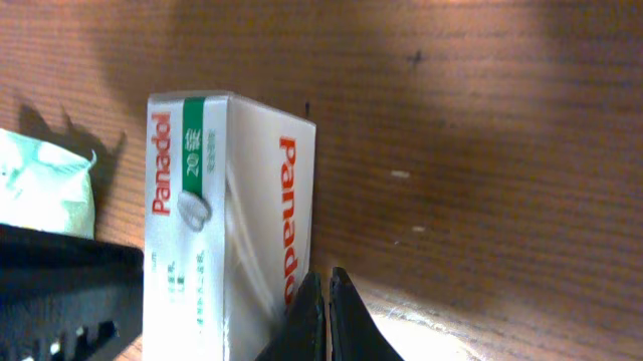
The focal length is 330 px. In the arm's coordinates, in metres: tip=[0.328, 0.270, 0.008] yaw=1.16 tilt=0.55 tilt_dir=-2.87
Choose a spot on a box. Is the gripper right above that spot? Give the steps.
Box: pixel (231, 151)
Spot straight below the gripper: (337, 280)
Offset right in the picture ~ -0.007 m
Offset up in the picture ~ 0.041 m
Picture right, in the arm's axes = (cos(yaw), sin(yaw)) = (cos(1.16), sin(1.16)) = (0.399, 0.917)
Picture up, in the arm's axes = (-sin(yaw), cos(yaw)) = (-0.917, 0.399)
Move = offset right * picture right + offset up * picture up = -0.007 * (0.399, 0.917) + 0.041 * (-0.917, 0.399) = (-0.040, 0.010) m
Target = tip + move = (0.328, 0.270) + (-0.040, 0.010) = (0.288, 0.280) m
Distance to move = sqrt((-0.040)**2 + 0.010**2) = 0.041 m
Lined up (within 0.02 m)? 0.041 >= 0.02, so no
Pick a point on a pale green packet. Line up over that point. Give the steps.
Pale green packet: pixel (45, 184)
Spot straight below the gripper: (337, 280)
Offset right in the picture ~ -0.115 m
Offset up in the picture ~ 0.032 m
Picture right, in the arm's axes = (cos(yaw), sin(yaw)) = (cos(1.16), sin(1.16)) = (0.399, 0.917)
Picture up, in the arm's axes = (-sin(yaw), cos(yaw)) = (-0.917, 0.399)
Move = offset right * picture right + offset up * picture up = -0.115 * (0.399, 0.917) + 0.032 * (-0.917, 0.399) = (-0.075, -0.093) m
Target = tip + move = (0.328, 0.270) + (-0.075, -0.093) = (0.253, 0.177) m
Distance to move = sqrt((-0.075)**2 + (-0.093)**2) = 0.119 m
Lined up before moving (within 0.02 m)? 0.119 >= 0.02, so no
